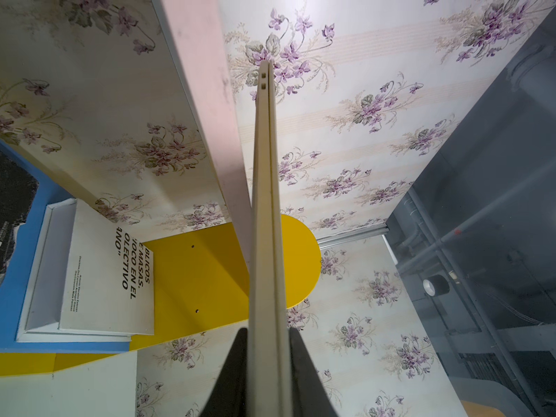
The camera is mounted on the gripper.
Along the camera's viewing axis, point (76,323) is 10 inches out.
Point (158,190) and point (180,382) are 24 inches apart.
In the depth comparison of point (365,272) and point (180,382), the closer one is point (180,382).
From the viewpoint of this photo, point (351,82) is 16 inches away.
The image puts point (27,57) at a depth of 10 inches.
Seen from the camera, point (402,119) lies at a depth of 20 inches.
Point (351,82) and point (27,57) sit about 17 inches from each other.
Point (158,190) has a depth from the camera of 19 inches.
